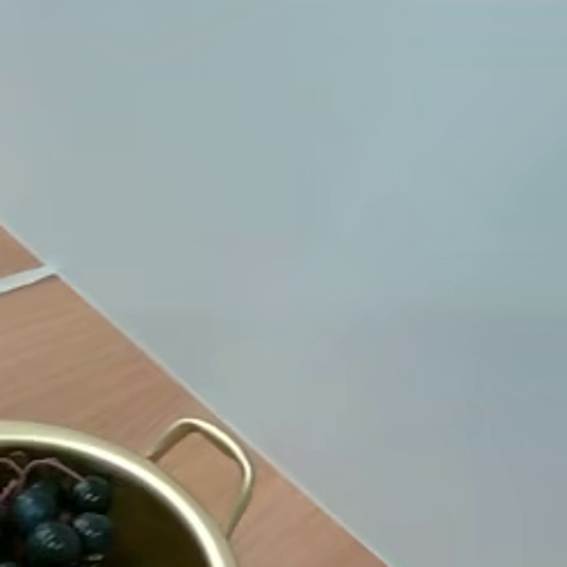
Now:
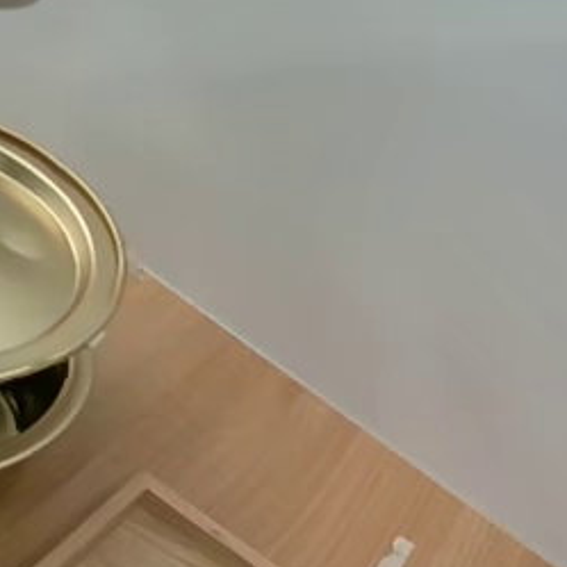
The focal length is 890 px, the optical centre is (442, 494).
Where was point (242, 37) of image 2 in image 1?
[428, 280]
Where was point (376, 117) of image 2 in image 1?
[563, 368]
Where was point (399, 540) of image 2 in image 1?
out of view
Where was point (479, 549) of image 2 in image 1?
out of view
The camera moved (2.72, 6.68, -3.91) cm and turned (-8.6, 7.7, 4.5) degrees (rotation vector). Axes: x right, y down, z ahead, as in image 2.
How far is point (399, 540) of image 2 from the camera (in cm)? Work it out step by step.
Same point in image 1: out of view, so can't triangulate
Estimated depth: about 51.9 cm
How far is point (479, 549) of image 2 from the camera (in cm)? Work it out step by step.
Same point in image 1: out of view, so can't triangulate
Estimated depth: about 54.7 cm
